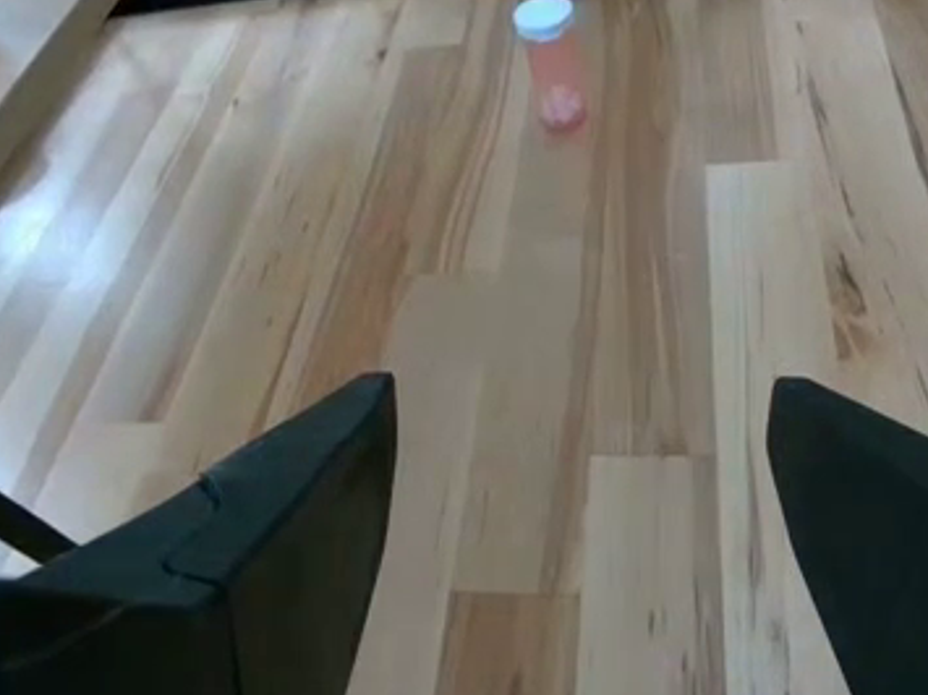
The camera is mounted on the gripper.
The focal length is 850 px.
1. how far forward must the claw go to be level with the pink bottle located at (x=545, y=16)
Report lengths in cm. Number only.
29.0
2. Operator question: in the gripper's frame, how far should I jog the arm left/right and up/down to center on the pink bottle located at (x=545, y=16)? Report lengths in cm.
0.2 to the left / 3.4 up
